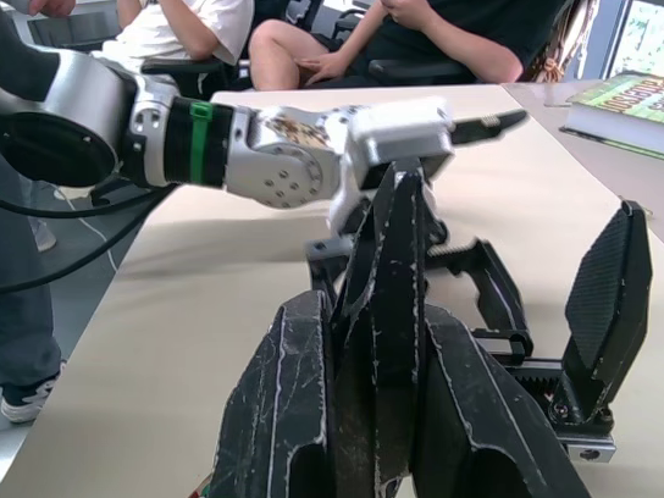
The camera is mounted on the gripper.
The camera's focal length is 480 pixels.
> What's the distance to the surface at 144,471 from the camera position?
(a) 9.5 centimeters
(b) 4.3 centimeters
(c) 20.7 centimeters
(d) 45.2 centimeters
(c) 20.7 centimeters
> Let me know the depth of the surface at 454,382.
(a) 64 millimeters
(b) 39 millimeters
(a) 64 millimeters
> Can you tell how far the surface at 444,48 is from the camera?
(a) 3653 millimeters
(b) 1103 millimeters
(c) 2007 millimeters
(b) 1103 millimeters
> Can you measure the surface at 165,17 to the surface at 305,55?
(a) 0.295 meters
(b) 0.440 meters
(b) 0.440 meters
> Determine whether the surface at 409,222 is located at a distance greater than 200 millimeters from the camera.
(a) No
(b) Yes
(a) No
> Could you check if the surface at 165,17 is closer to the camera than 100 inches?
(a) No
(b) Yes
(b) Yes
